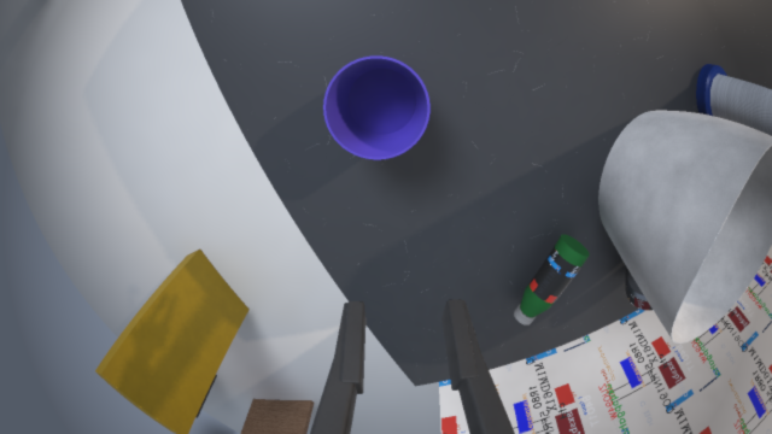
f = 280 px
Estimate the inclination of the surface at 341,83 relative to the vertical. ~5°
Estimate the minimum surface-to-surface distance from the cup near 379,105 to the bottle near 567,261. ~0.20 m
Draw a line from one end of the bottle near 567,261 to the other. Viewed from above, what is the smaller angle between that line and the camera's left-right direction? ~73°
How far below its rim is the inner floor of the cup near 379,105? ~0.06 m
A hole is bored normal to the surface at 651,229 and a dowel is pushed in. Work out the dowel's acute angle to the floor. ~4°
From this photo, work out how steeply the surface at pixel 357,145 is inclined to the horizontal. ~86°
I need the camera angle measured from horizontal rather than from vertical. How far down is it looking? ~61°
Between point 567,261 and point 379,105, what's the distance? ~0.26 m
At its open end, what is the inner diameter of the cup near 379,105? ~0.07 m
